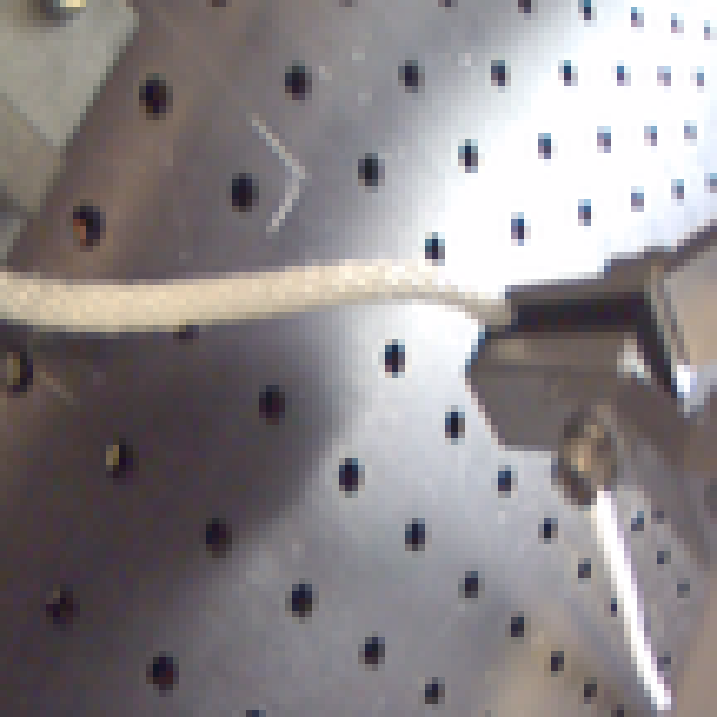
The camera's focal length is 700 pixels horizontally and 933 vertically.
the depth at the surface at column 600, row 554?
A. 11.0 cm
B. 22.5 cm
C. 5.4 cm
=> B. 22.5 cm
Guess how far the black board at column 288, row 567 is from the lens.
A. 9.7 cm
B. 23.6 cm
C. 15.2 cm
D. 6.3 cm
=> C. 15.2 cm
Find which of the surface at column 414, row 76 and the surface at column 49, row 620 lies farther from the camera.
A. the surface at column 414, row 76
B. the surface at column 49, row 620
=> A. the surface at column 414, row 76
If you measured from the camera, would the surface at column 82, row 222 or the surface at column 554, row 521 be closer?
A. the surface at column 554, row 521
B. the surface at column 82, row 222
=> B. the surface at column 82, row 222
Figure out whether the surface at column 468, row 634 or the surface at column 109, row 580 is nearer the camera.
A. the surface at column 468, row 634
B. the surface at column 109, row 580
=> B. the surface at column 109, row 580
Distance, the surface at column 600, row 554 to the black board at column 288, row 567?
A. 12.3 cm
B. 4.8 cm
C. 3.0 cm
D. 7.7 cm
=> A. 12.3 cm
